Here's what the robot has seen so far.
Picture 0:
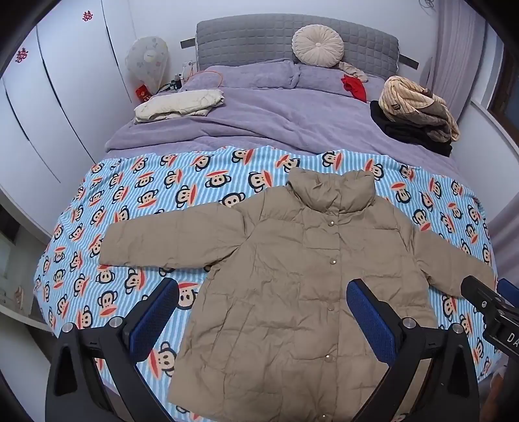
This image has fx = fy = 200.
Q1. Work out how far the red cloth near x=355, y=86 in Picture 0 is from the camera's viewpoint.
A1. 96.3 cm.

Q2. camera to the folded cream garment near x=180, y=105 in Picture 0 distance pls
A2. 76.0 cm.

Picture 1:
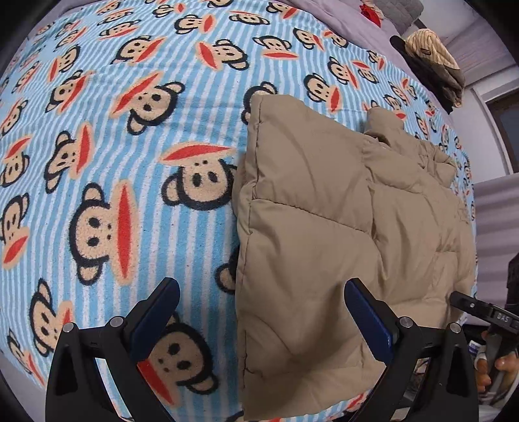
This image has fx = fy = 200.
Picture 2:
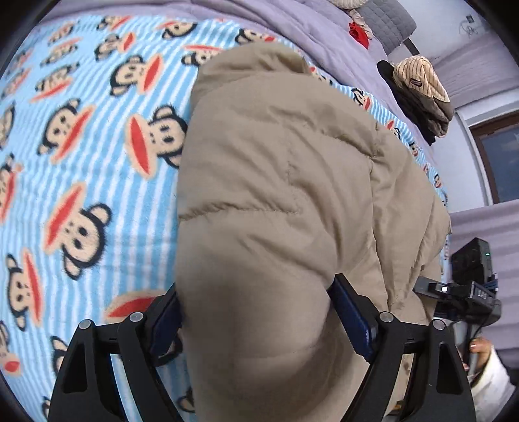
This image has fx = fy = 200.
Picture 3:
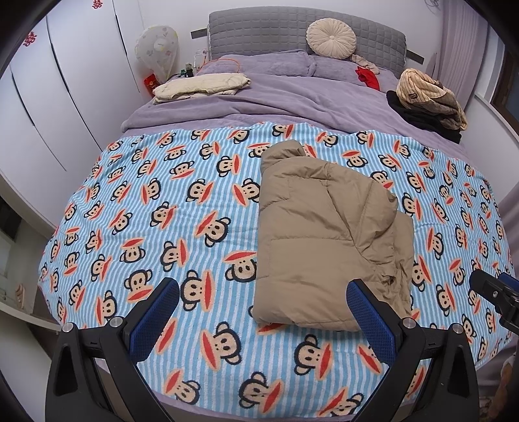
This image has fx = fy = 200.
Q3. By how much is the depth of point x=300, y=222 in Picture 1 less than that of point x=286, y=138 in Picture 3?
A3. 47.7 cm.

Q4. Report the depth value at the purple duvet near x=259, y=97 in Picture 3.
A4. 72.4 cm.

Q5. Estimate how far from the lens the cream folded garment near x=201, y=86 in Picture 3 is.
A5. 73.5 cm.

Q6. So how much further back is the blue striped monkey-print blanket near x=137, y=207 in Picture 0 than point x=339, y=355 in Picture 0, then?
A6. 25.2 cm.

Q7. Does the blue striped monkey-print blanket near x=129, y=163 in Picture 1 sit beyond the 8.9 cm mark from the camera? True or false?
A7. True.

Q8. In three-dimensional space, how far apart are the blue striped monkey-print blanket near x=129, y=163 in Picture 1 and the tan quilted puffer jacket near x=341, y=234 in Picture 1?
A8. 18.4 cm.

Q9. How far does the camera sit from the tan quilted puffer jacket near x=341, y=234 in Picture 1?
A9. 12.9 cm.

